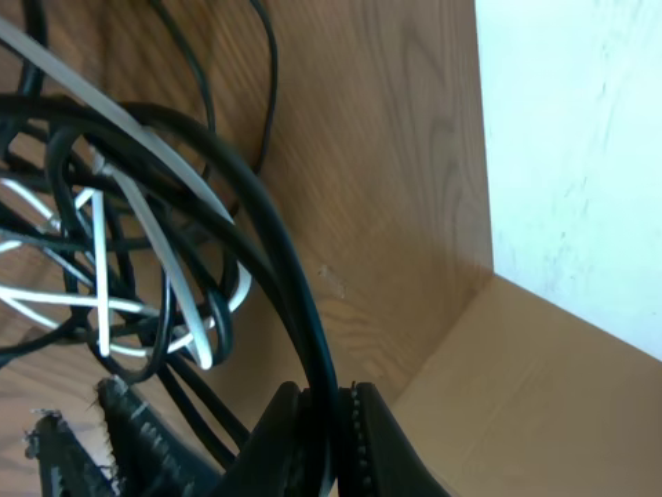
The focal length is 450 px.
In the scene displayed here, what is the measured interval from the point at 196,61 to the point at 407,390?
2.674ft

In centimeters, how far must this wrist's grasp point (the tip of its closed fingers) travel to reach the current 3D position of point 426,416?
88.4

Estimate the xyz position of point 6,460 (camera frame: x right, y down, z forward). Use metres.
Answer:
(-0.237, 0.155, 0.323)

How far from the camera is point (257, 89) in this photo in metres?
0.326

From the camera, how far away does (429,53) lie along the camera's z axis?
453 millimetres

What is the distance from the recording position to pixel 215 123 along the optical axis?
31.5cm

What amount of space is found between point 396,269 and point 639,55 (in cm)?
36.2

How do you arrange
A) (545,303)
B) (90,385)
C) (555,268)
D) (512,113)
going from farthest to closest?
(545,303), (555,268), (512,113), (90,385)

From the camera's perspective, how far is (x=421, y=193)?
58.0 cm

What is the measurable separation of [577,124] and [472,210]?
246 millimetres

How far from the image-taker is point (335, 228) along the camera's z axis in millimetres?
481

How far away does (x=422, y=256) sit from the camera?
26.67 inches

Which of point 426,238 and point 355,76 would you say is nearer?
point 355,76

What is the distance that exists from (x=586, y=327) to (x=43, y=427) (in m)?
0.951

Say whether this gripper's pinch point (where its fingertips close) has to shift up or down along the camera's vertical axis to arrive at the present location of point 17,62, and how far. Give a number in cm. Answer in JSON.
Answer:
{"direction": "up", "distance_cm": 12.5}

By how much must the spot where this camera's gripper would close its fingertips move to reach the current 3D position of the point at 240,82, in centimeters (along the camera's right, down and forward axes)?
(-6.2, -15.0, 21.8)

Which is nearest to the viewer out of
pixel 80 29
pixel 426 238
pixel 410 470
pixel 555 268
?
pixel 410 470

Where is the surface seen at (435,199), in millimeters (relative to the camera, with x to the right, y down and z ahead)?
(144, -67, 618)

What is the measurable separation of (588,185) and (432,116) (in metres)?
0.237

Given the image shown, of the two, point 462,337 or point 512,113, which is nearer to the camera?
point 512,113

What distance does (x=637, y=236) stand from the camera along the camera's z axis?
592mm

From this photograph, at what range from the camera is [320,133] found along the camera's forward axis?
39.6cm

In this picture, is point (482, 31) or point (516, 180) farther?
point (516, 180)

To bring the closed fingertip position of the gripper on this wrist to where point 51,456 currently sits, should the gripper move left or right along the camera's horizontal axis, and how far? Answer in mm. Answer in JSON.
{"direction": "left", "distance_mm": 92}

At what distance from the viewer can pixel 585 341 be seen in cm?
86.7

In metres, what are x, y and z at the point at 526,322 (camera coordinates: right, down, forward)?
(0.404, 0.153, 0.925)

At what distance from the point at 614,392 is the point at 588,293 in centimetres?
19.0
